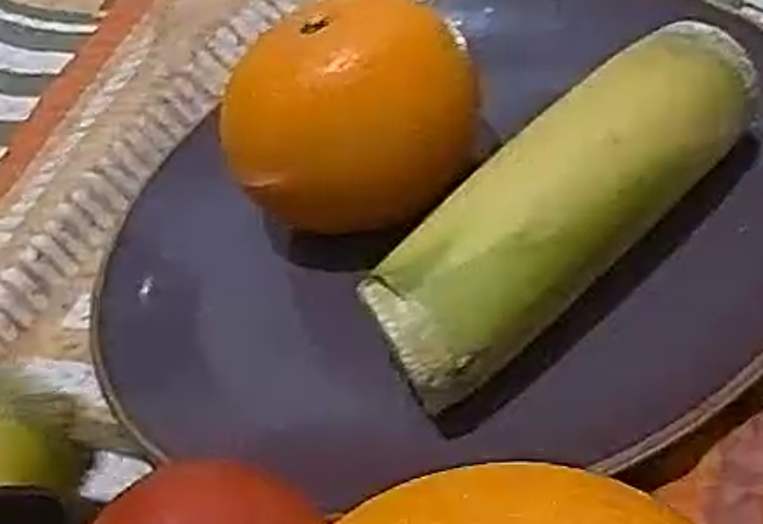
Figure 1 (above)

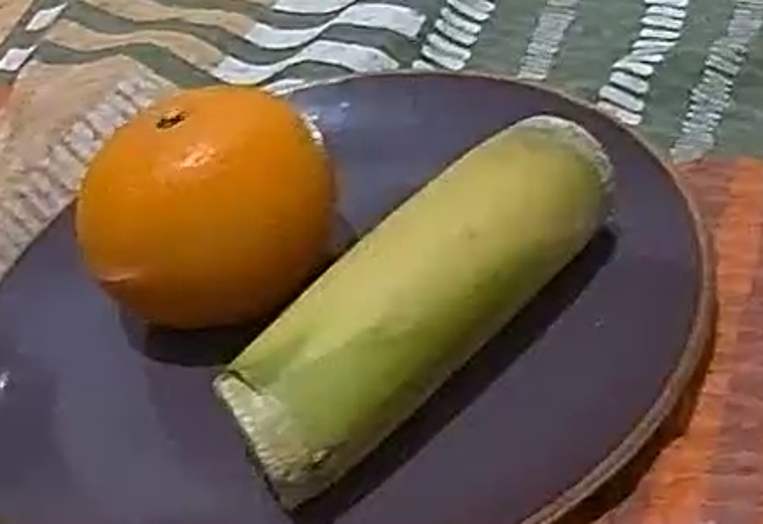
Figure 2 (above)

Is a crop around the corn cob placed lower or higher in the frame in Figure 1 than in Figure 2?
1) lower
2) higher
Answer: 2
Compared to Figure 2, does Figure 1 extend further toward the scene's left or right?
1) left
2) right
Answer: 1
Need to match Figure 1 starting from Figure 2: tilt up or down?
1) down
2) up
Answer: 1
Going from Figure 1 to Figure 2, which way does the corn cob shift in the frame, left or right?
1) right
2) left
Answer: 2
